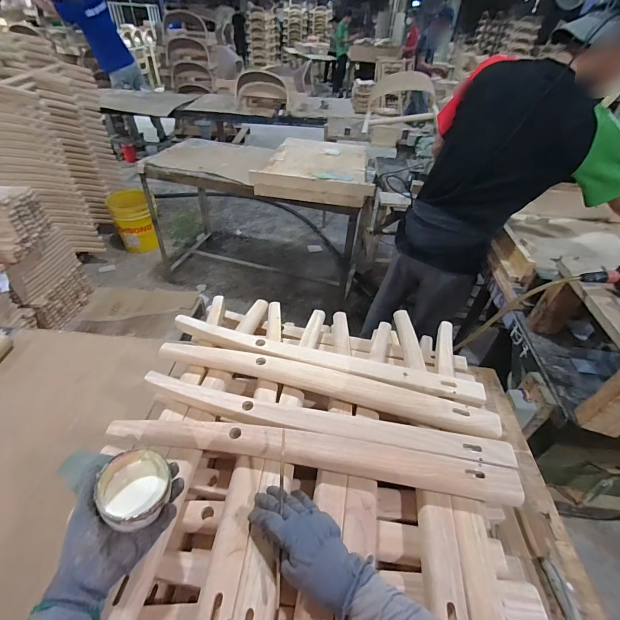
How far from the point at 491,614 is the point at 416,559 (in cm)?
9.2

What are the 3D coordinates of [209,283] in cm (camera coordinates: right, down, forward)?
(-74.8, -20.1, 245.8)

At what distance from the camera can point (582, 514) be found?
51.68 inches

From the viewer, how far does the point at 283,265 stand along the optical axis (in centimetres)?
266.1

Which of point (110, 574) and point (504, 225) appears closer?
point (110, 574)

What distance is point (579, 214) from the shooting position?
1.484 metres

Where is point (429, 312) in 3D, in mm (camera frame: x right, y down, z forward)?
(506, 10, 1397)

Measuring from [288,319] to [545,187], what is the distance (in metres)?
1.562

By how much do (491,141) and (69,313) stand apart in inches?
86.67

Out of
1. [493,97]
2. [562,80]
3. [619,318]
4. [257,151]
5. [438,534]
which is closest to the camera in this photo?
[438,534]

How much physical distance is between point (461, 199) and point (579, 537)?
1.485 metres

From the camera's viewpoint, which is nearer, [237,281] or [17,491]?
[17,491]

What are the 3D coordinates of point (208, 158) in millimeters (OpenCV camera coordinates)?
(-610, -917, 1994)

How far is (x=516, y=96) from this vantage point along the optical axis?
1008 mm

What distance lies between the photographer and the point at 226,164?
1.916 metres

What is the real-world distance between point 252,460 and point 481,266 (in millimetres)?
1098

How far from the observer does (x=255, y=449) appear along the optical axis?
1.627 feet

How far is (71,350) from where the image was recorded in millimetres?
810

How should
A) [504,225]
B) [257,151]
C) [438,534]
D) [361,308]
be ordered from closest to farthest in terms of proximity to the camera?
[438,534], [504,225], [257,151], [361,308]

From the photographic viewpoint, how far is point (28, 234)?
1.614 meters

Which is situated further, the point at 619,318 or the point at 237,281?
the point at 237,281

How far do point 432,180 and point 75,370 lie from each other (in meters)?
1.238

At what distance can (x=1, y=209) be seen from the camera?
4.976 feet
